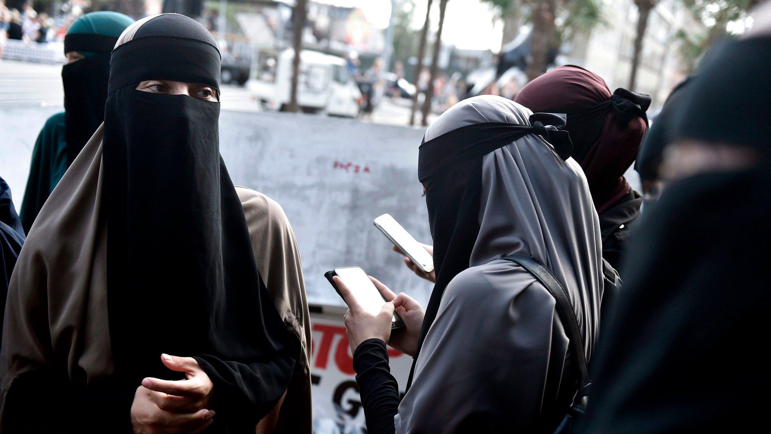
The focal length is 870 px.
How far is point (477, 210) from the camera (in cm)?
144.6
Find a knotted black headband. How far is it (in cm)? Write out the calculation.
Pixel: (489, 142)
Endpoints: (418, 158), (564, 125)
Apparent size = sqrt((564 - 418)^2 + (158 - 125)^2) = 150 px
Real size: about 25.4 cm
Distance from the camera = focal length * real size / apparent size = 870 * 25.4 / 150 = 147.3 cm
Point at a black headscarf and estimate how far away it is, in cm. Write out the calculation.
Pixel: (183, 230)
Endpoints: (139, 23), (229, 428)
Apparent size = sqrt((229 - 139)^2 + (428 - 23)^2) = 415 px
Real size: about 76.8 cm
Distance from the camera = focal length * real size / apparent size = 870 * 76.8 / 415 = 161.0 cm
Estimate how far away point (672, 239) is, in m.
0.887
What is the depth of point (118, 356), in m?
1.593
